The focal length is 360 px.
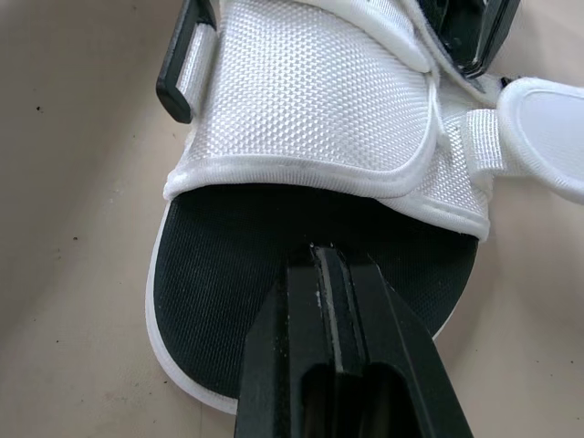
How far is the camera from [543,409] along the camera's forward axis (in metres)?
0.128

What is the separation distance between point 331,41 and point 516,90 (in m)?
0.055

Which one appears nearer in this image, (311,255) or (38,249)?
(311,255)

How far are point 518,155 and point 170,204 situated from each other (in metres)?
0.099

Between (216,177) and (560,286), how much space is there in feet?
0.504

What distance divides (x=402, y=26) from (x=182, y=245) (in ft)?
0.291

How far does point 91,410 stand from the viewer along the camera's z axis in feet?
0.314

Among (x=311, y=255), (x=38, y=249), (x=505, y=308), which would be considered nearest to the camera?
(x=311, y=255)

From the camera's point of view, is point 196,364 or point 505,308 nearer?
point 196,364

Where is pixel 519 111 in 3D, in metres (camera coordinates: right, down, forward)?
(0.063, -0.030, 0.097)

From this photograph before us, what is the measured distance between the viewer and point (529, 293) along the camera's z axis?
0.473 ft

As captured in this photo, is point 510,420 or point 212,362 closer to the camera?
point 212,362

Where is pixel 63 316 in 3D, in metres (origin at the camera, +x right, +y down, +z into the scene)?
(-0.065, 0.027, 0.100)

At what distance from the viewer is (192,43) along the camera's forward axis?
8.7 cm

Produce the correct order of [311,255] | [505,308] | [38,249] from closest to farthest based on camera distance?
[311,255], [38,249], [505,308]

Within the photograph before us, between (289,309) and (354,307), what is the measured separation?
0.039 ft

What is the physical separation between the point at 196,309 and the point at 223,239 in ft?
0.067

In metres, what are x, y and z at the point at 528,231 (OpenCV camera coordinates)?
(0.105, 0.005, 0.154)

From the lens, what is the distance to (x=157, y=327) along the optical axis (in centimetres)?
9.0

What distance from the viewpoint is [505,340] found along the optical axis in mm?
134

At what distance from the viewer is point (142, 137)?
0.119 m

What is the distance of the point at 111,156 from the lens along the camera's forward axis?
11.5 cm

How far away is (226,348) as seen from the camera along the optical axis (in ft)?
0.281
